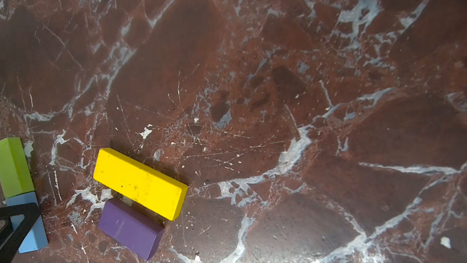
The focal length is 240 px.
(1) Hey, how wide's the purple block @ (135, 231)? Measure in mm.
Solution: about 34 mm
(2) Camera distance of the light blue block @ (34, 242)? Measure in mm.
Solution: about 263 mm
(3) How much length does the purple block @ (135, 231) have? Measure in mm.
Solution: about 63 mm
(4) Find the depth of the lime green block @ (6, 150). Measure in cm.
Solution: about 26.2 cm
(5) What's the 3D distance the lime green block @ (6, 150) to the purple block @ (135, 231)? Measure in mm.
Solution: about 176 mm
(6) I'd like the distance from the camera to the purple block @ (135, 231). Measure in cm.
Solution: about 22.3 cm
